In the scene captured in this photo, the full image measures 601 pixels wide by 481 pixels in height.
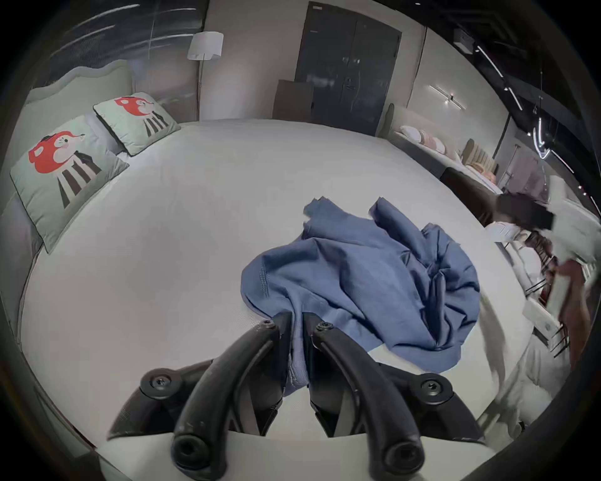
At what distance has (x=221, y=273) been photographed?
0.21 metres

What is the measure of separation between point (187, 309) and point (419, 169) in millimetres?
1059

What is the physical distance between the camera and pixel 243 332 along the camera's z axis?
0.550ft

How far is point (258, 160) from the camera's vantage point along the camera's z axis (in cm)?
46.6

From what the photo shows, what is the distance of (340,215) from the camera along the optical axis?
0.31 m

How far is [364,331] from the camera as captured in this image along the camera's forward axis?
17.6 centimetres

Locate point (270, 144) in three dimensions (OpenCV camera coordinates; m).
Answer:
(-0.111, -0.350, 0.585)

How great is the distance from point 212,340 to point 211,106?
281.2 centimetres

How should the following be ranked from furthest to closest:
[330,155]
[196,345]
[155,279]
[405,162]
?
1. [405,162]
2. [330,155]
3. [155,279]
4. [196,345]

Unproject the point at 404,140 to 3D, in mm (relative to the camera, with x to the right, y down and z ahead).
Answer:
(1479, -1421, 1997)

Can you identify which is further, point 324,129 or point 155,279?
point 324,129

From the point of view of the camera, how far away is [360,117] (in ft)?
7.57

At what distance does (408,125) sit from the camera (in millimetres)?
2129

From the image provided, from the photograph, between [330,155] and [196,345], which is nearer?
[196,345]

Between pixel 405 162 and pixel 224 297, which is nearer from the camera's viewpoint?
pixel 224 297

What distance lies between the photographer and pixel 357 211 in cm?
35.2

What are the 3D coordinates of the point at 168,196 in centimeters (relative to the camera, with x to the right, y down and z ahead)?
(-28.6, -9.3, 30.7)

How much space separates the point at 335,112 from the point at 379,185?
252.3 cm

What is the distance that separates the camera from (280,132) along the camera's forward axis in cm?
73.1

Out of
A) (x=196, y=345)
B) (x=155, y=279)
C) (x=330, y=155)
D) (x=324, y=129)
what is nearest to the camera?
(x=196, y=345)

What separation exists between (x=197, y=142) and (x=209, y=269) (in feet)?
2.08

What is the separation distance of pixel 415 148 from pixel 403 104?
1.11 meters

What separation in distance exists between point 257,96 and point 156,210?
2504mm
